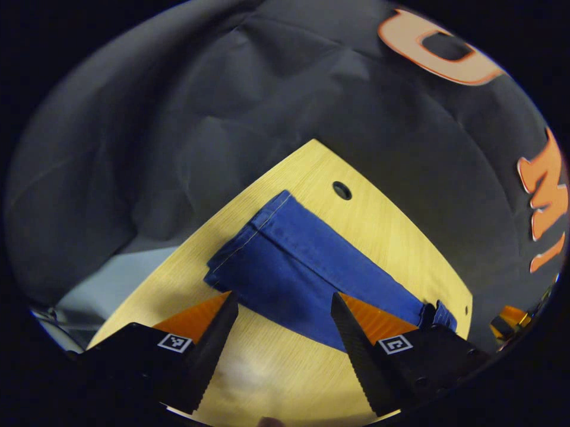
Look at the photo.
In this picture, how far from the camera is the cuffs at (247, 235)?

In camera coordinates, the cuffs at (247, 235) has a depth of 9.4 in.

Work out how much farther the point at (131, 204) lies from the camera than the point at (189, 287) does.

In this image, the point at (131, 204) is behind the point at (189, 287) by roughly 12.5 in.

In terms of depth, which comes first from the camera: the point at (345, 318) or the point at (275, 142)?

Of the point at (345, 318) and the point at (275, 142), the camera is closer to the point at (345, 318).

Camera distance of the point at (403, 161)?

The point at (403, 161) appears at a camera distance of 15.9 in.

Please give distance of the point at (345, 318) from the point at (275, 142).

The real-world distance between the point at (345, 318) and the point at (275, 142) is approximately 19.7 in.

How far does the point at (205, 284) lie from the point of view of this shot?

The point at (205, 284) appears at a camera distance of 7.3 in.

